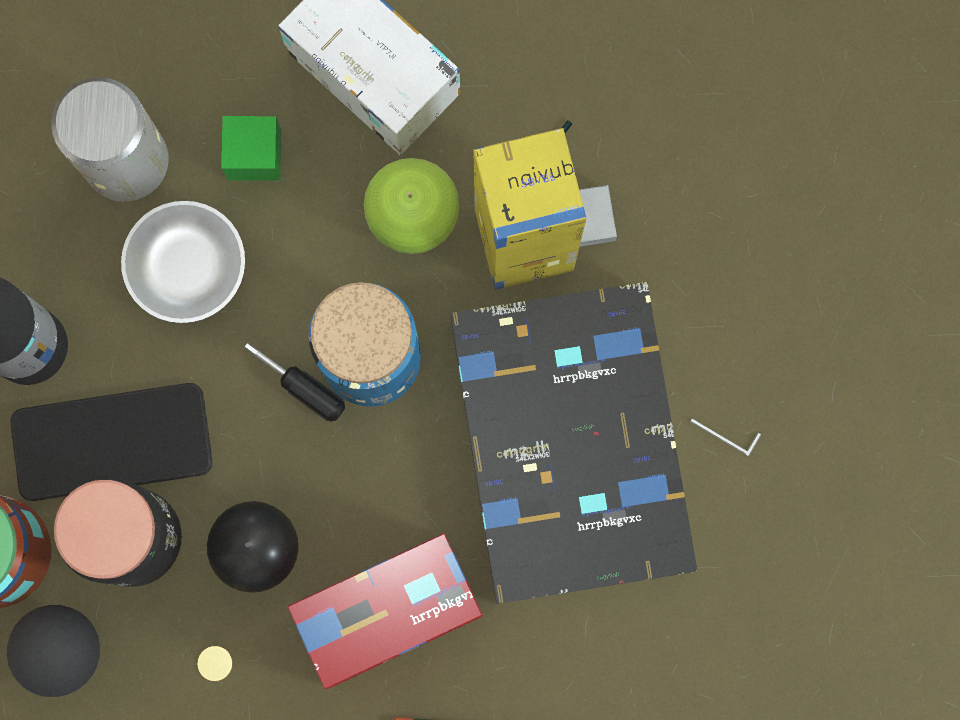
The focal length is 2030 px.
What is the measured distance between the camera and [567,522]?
148.8 centimetres

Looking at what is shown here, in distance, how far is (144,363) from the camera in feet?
5.038

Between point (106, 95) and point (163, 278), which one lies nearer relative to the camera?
point (106, 95)

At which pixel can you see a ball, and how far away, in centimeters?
(252, 546), 145.0 centimeters

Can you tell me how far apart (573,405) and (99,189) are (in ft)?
1.279

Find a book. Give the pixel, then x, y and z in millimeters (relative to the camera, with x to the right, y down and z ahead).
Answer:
(572, 443), at (68, 62, 1496)

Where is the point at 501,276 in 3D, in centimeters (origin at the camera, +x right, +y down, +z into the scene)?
(1.6, -6.1, 149.0)

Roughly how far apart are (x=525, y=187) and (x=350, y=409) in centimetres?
26.7

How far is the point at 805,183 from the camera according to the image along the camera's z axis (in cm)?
155.4

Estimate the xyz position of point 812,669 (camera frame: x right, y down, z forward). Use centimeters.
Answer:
(24.7, 23.0, 150.4)

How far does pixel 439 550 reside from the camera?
143.9 cm

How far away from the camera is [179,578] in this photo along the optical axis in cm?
151.4

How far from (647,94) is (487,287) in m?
0.195

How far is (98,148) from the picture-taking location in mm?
1433

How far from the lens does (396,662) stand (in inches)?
59.26

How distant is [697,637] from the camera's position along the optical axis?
1.507m

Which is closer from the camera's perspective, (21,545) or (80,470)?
(21,545)

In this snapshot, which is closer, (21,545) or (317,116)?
(21,545)

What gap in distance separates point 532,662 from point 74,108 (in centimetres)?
52.3
